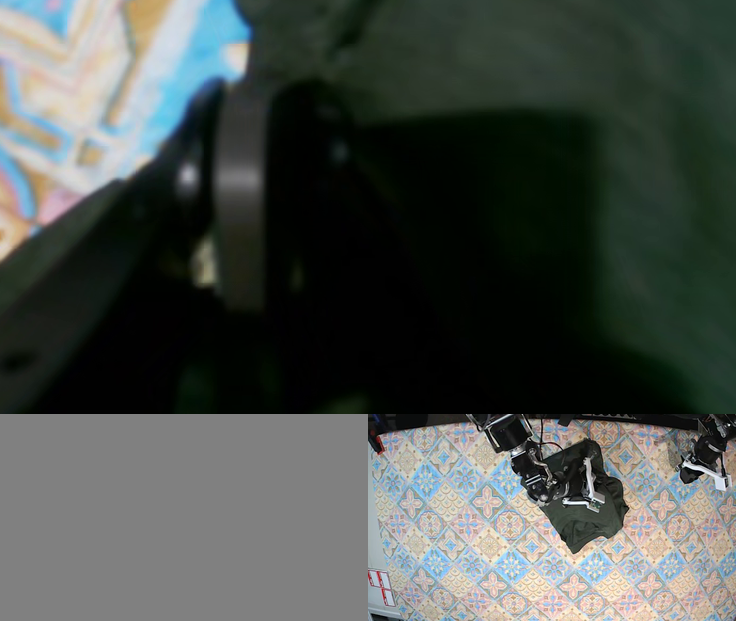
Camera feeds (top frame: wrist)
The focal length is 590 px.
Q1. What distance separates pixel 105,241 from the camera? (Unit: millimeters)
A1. 73 mm

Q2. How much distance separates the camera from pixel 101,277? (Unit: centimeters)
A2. 6.6 cm

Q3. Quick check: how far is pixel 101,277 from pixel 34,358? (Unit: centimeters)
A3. 1.4 cm

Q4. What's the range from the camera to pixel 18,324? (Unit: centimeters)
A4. 5.7 cm

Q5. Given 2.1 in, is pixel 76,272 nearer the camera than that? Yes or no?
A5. No

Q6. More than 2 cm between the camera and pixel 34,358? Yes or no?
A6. Yes

